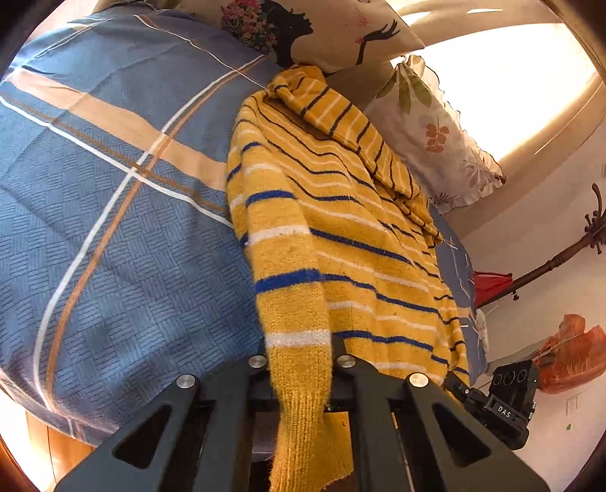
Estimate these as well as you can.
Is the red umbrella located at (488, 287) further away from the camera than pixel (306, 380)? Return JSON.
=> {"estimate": true}
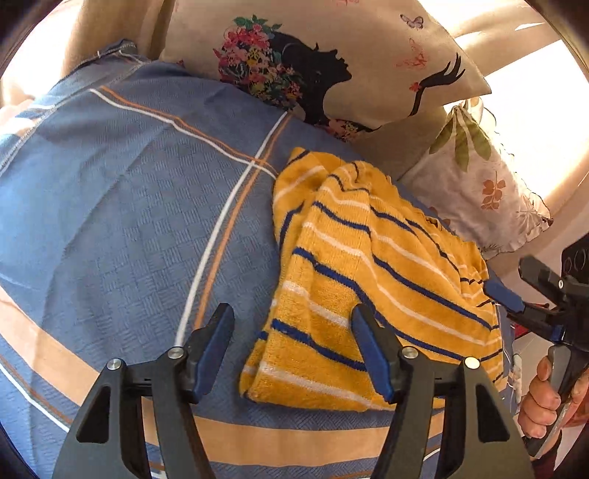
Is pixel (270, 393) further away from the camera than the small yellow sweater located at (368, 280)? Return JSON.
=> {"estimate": false}
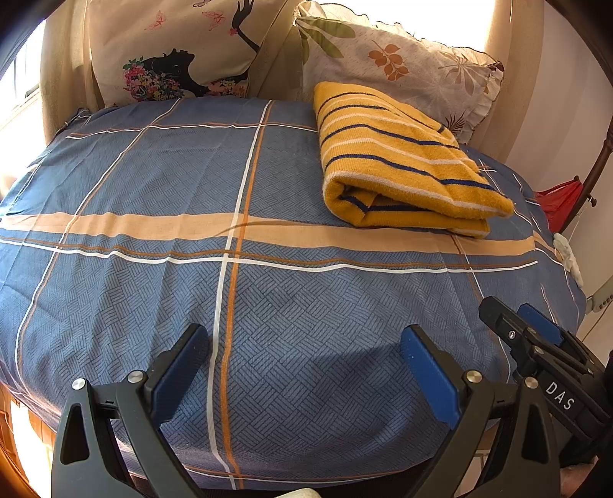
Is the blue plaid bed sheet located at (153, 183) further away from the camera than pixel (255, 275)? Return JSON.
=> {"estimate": true}
